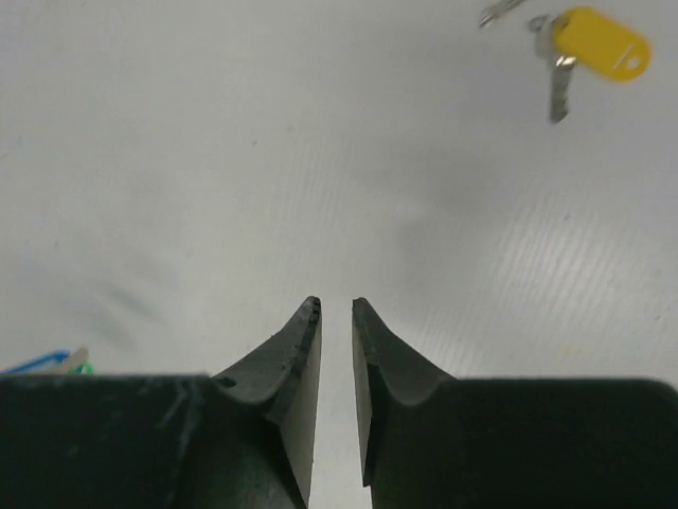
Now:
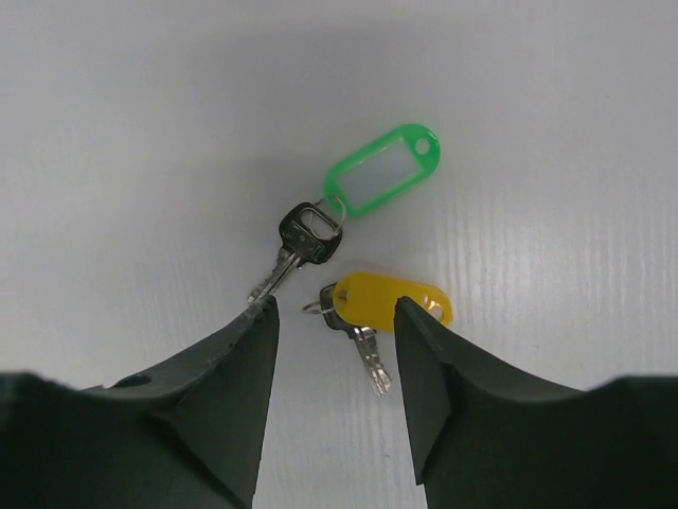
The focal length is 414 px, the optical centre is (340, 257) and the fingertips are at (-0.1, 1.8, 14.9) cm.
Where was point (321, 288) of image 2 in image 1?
[550, 13]
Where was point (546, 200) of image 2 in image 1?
out of view
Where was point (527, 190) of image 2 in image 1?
out of view
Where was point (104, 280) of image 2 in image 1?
out of view
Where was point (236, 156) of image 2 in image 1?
out of view
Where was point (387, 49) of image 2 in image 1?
out of view
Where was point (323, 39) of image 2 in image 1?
out of view
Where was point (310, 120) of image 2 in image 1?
out of view
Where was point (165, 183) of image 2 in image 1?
out of view
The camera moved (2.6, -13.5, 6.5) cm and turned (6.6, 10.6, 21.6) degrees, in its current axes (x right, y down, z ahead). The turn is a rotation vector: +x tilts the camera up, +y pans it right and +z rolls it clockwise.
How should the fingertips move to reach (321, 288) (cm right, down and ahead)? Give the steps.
Same point in image 1: (550, 13)
Lens distortion: small
With the camera's turn undone = (550, 13) rotated by (-6.6, -10.6, -21.6) degrees = (371, 44)
Shift in y = 44 - 288 = -244 px
Pixels from centre = 44 - 257 = -213 px
Depth = (focal length * move down - pixels from centre * move ahead) / shift = (414 * (-13.5) - (-213) * 6.5) / (-244) = (-5589 - (-1384.5)) / (-244) = -4204.5 / (-244) = 17.2 cm
Right of the camera = (x - centre x) * depth / focal length = (321 - 340) * 17.2 / 414 = -0.8 cm
Down from the camera = (y - centre y) * depth / focal length = (288 - 257) * 17.2 / 414 = 1.3 cm
Offset = (right, down, depth) - fingertips = (-0.8, 1.3, 17.2) - (-0.1, 1.8, 14.9) = (-0.7, -0.5, 2.3) cm
If I closed now, would that point be between the fingertips? no
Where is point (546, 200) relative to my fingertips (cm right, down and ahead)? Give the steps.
Same point in image 1: out of view, so can't triangulate
Depth by eye ≈ 16.1 cm
Right of the camera = (x - centre x) * depth / focal length = (546 - 340) * 16.1 / 414 = 8.0 cm
Down from the camera = (y - centre y) * depth / focal length = (200 - 257) * 16.1 / 414 = -2.2 cm
Offset = (right, down, depth) - fingertips = (8.0, -2.2, 16.1) - (-0.1, 1.8, 14.9) = (8.1, -4.0, 1.2) cm
If I closed now, would that point be between the fingertips? no
